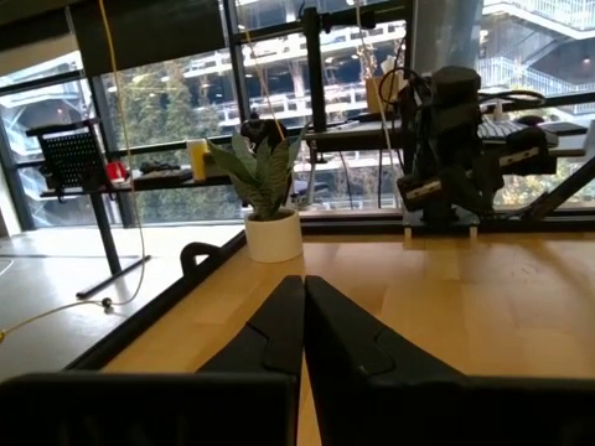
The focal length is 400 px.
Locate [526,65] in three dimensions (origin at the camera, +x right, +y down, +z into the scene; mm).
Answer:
(1538, -1068, 2824)

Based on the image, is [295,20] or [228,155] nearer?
[228,155]

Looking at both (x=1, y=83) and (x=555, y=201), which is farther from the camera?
(x=1, y=83)

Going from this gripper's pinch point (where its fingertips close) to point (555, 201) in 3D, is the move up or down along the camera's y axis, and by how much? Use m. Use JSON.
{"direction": "up", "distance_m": 0.055}

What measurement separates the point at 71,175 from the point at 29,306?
1106 mm

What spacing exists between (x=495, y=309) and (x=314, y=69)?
1.064 meters

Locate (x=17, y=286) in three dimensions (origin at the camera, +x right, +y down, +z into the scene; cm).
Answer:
(-233.3, 53.3, 315.3)

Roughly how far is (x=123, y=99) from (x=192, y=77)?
75.6cm

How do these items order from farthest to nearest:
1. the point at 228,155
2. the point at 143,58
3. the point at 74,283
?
the point at 143,58 → the point at 74,283 → the point at 228,155

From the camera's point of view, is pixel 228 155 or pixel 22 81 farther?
pixel 22 81

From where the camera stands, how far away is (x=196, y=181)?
7.090ft

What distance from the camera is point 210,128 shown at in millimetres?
3510

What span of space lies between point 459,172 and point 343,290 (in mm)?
219

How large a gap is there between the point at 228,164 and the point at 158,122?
3.270m

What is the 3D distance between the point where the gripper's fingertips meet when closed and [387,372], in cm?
5.2

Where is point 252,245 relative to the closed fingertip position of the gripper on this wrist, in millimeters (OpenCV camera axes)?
(-83, 21, 599)

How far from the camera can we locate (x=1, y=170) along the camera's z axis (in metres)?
4.286

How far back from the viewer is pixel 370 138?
126.2cm

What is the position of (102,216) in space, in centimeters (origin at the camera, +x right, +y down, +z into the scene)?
(-144.8, -5.0, 286.5)

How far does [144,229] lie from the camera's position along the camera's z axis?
12.846ft

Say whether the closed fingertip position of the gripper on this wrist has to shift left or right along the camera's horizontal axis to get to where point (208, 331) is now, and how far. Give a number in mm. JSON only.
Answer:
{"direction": "left", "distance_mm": 115}

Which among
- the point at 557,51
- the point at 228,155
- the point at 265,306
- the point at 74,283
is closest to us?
the point at 265,306

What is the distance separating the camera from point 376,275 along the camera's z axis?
60.6cm

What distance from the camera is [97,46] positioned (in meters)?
3.528

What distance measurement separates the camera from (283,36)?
10.676ft

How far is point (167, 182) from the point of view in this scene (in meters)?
2.259

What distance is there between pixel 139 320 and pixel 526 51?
3142 mm
